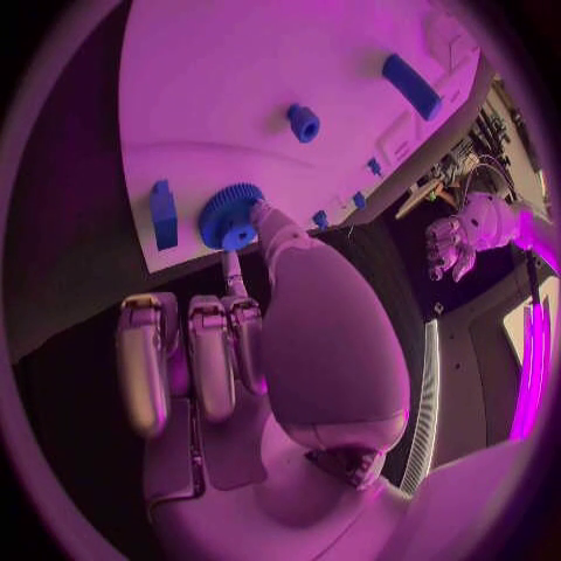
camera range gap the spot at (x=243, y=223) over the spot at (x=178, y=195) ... 3.5 centimeters
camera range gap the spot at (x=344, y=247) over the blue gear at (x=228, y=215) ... 98.8 centimeters
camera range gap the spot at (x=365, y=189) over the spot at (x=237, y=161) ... 16.4 centimeters
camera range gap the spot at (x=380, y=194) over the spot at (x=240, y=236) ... 19.9 centimeters
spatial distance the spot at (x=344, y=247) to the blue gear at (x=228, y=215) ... 113.7 centimeters
